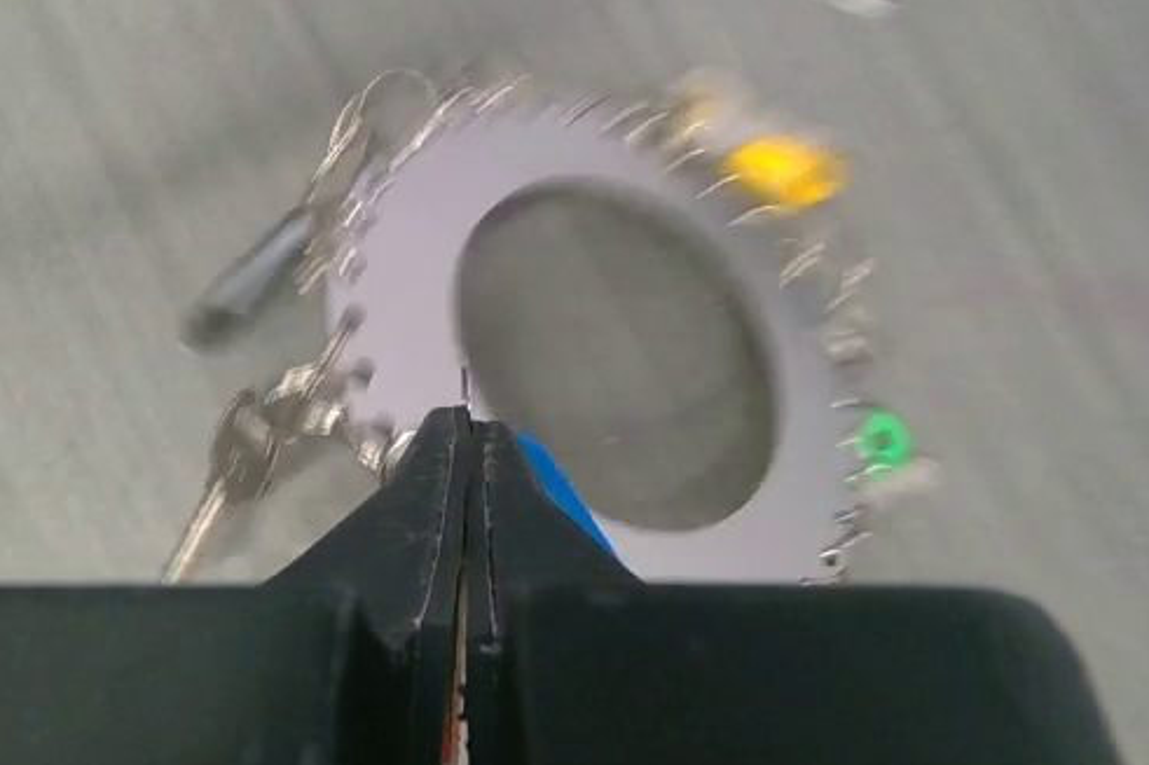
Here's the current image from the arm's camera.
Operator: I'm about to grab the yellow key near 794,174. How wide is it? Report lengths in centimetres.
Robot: About 2.0cm.
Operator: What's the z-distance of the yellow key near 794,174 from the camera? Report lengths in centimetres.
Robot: About 25.4cm.
